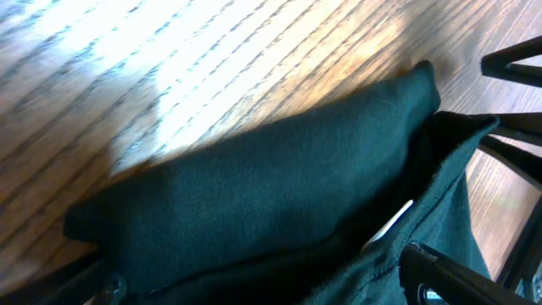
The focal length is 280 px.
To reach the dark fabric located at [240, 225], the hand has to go left.
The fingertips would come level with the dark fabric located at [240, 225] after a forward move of 11 millimetres.
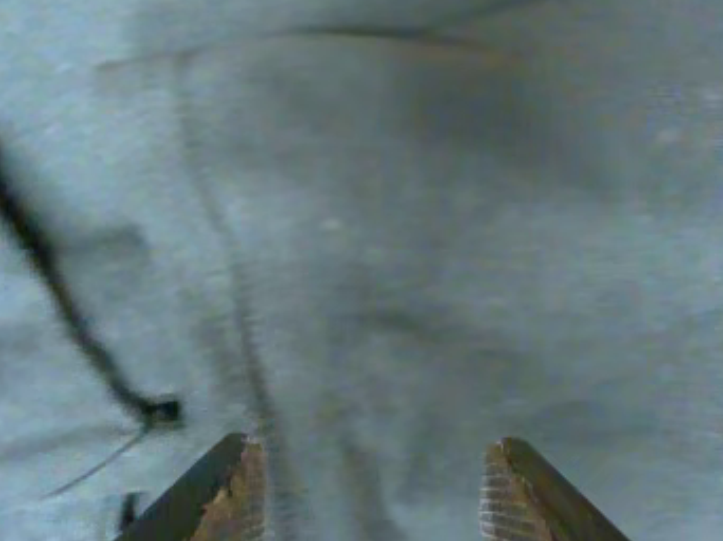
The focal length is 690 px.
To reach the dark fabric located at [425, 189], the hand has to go right.
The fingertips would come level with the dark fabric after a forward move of 84 millimetres.
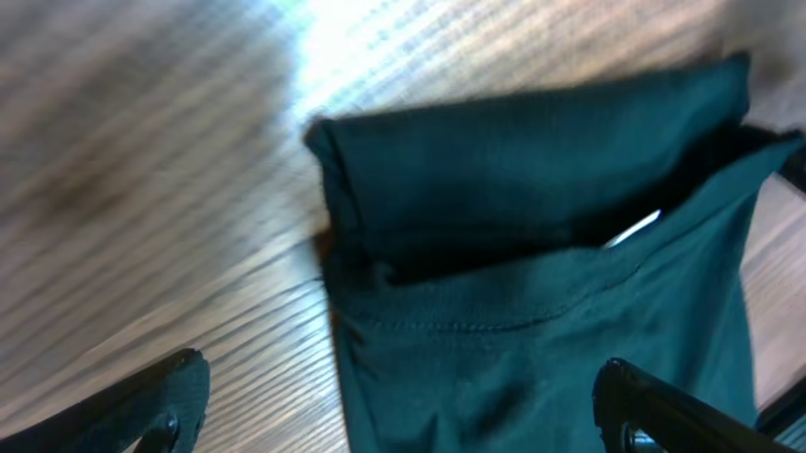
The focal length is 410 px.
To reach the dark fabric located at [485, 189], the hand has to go right.
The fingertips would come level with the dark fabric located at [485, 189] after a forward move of 70 millimetres.
